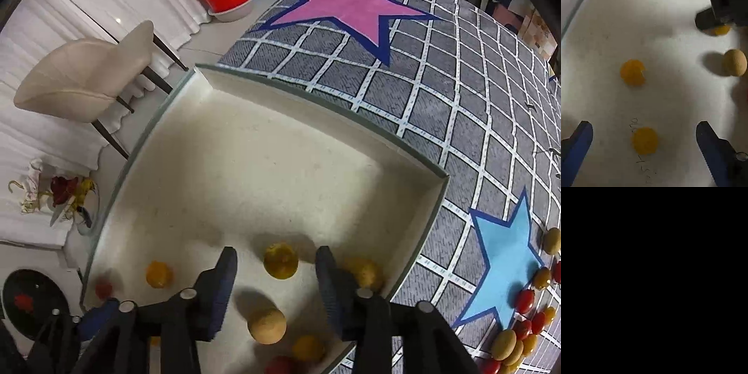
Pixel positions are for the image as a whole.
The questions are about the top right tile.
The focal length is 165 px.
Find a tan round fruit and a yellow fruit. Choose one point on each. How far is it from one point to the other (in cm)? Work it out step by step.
Tan round fruit: pixel (735, 63), depth ≈ 12.9 cm
Yellow fruit: pixel (644, 140), depth ≈ 11.9 cm
Difference across the image ≈ 10.0 cm
Depth difference = 12.9 - 11.9 = 1.0 cm
Total distance = √(difference across the image² + depth difference²) = √(10.0² + 1.0²) = 10.0 cm
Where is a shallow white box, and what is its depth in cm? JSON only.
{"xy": [631, 22], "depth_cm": 17.1}
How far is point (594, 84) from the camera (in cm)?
15.0
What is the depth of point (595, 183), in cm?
12.1
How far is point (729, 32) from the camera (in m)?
0.161
